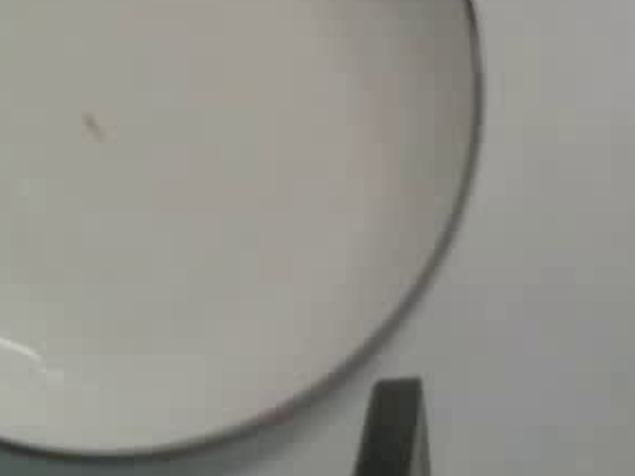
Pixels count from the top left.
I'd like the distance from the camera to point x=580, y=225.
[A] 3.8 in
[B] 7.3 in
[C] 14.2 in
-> C
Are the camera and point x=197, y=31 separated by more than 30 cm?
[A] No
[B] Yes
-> B
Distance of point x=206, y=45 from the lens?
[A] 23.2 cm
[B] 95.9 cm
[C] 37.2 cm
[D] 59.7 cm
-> C
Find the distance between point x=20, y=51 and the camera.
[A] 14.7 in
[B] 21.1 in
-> A
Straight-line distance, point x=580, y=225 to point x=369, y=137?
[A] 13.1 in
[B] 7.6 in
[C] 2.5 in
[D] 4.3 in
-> C
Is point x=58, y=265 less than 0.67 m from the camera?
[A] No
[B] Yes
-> B
